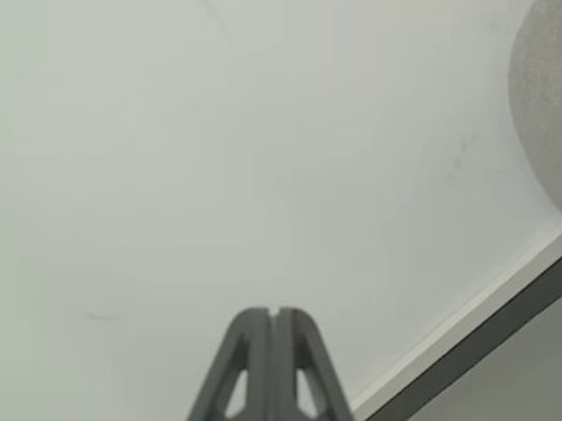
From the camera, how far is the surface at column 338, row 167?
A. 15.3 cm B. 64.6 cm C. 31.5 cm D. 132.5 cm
B
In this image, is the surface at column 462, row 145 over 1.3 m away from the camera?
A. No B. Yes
A
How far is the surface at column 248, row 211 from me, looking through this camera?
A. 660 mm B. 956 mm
A
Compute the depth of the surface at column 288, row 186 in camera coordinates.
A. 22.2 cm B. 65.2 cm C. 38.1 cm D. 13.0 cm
B
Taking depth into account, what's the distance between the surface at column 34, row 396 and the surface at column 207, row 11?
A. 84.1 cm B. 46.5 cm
B
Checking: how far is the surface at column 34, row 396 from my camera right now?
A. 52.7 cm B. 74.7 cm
B
